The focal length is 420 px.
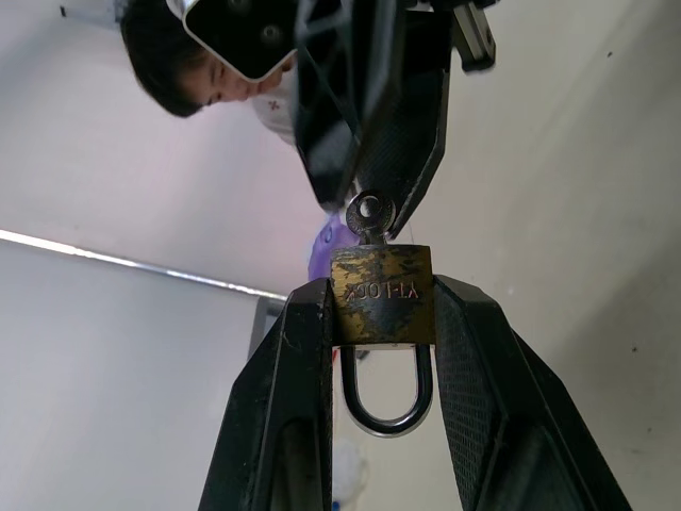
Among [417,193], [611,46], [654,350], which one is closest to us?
[417,193]

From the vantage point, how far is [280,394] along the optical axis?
0.206ft

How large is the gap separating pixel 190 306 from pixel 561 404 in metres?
0.972

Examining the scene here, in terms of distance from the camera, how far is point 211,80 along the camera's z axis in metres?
0.779

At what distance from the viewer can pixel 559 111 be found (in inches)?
9.78

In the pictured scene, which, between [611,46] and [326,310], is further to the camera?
[611,46]

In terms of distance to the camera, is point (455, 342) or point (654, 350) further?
point (654, 350)

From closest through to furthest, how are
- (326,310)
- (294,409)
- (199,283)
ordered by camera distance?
(294,409) < (326,310) < (199,283)

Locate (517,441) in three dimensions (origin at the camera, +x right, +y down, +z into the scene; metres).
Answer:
(0.025, 0.027, 0.060)

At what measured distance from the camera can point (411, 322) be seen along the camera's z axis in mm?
93

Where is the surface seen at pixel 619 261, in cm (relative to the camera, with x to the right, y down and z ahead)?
(12.3, 0.2, 18.3)

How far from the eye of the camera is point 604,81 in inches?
8.46

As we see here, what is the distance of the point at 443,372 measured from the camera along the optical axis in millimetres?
88

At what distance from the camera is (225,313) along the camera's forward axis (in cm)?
96.3

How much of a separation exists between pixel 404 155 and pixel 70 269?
3.376 feet

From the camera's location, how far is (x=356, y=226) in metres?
0.110

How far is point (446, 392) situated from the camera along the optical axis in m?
0.086

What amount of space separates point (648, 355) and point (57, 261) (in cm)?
108.5

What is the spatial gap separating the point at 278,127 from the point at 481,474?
888 mm

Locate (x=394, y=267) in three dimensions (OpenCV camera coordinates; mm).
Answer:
(12, 3, 97)

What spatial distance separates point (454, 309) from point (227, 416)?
4.4 cm

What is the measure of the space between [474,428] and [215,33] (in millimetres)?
164

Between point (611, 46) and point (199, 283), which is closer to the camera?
point (611, 46)
